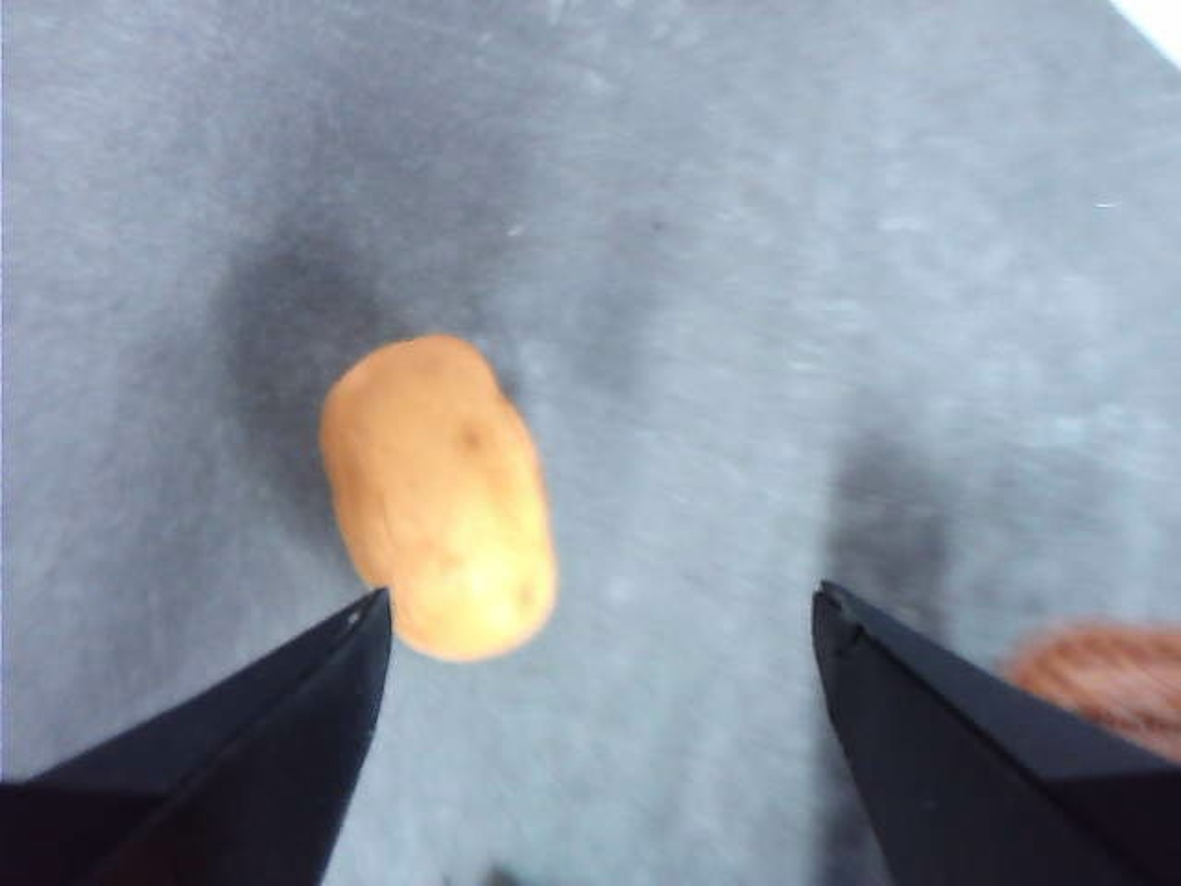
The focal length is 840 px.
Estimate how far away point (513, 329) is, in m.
0.299
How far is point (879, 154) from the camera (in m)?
0.405
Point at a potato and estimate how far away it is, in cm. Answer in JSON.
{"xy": [432, 469], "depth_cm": 22.5}
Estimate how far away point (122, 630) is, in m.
0.231
